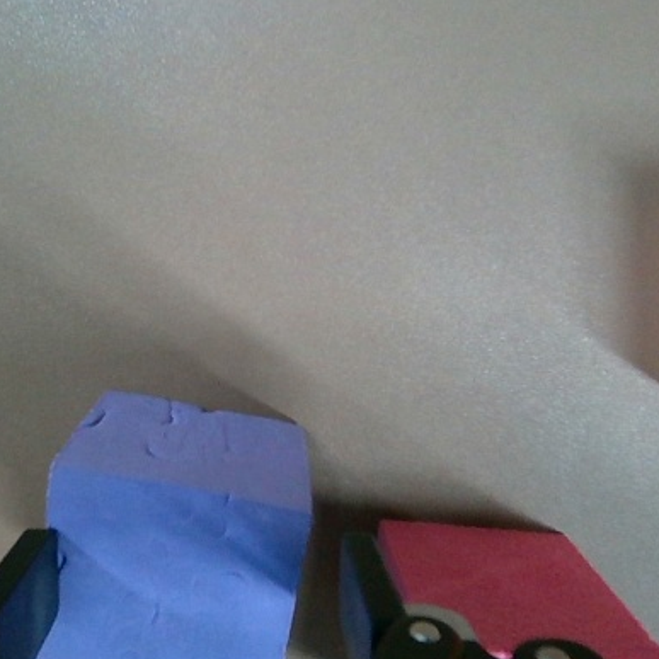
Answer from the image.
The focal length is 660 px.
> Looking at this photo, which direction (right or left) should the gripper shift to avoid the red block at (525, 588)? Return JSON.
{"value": "left"}
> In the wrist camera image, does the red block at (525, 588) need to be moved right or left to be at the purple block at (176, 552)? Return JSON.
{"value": "left"}
